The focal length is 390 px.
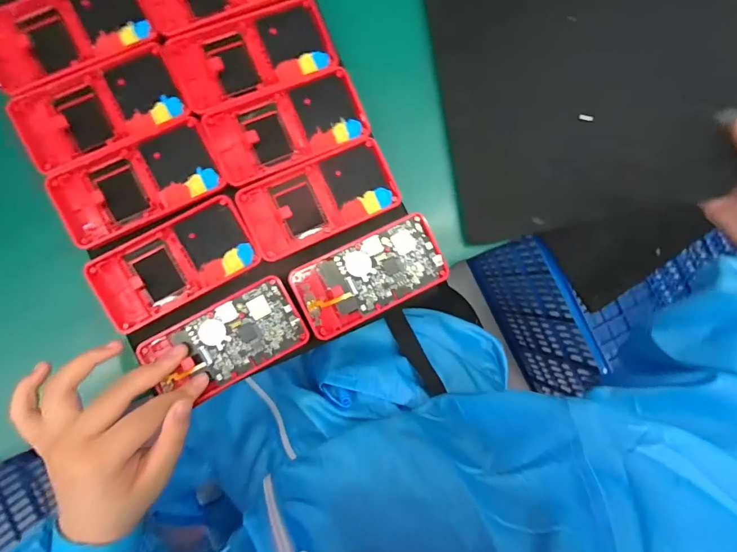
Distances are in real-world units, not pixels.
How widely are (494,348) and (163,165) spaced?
0.45 m

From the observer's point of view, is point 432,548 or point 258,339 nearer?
point 432,548

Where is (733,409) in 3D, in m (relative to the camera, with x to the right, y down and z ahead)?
(0.273, 0.100, 0.292)

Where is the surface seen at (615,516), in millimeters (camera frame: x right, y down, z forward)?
(130, 127, 205)

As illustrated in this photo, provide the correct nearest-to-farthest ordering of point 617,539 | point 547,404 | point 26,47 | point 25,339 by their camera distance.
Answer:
1. point 617,539
2. point 547,404
3. point 26,47
4. point 25,339

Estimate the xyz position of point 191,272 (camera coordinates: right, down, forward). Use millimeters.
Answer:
(-140, -3, 309)

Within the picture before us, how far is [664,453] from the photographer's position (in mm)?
213

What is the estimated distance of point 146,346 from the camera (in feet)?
0.98

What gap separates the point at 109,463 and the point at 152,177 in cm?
20.8

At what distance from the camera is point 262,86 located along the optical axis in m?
0.31

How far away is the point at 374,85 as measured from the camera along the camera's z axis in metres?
0.34

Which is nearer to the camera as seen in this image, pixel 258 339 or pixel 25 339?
pixel 258 339

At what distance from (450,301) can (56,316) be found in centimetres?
55.3

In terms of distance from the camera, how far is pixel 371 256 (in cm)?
31.9

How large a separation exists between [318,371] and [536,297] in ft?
2.06

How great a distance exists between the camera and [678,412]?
31.0 centimetres

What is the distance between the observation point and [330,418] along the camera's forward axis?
0.39 metres

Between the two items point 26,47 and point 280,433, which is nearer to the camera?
point 26,47

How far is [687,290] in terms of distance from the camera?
33.0 centimetres

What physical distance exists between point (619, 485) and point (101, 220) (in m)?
0.39

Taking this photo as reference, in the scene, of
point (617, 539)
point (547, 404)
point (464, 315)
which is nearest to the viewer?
point (617, 539)

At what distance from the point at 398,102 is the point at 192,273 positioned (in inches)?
8.91

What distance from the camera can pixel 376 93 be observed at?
0.34 metres
